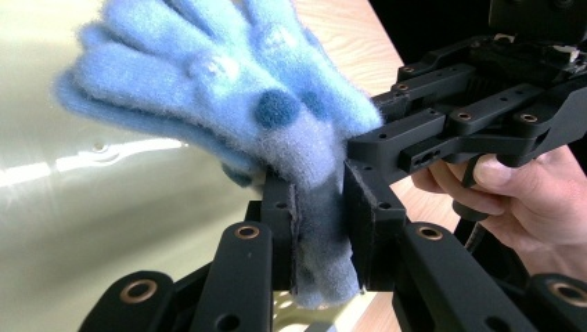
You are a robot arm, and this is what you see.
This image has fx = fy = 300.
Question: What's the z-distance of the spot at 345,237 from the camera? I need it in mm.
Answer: The range from the camera to the spot at 345,237 is 88 mm.

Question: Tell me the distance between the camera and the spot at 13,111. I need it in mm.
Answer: The depth at the spot at 13,111 is 161 mm.

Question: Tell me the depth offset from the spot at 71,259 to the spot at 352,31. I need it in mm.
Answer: The difference in camera distance, the spot at 352,31 minus the spot at 71,259, is 357 mm.

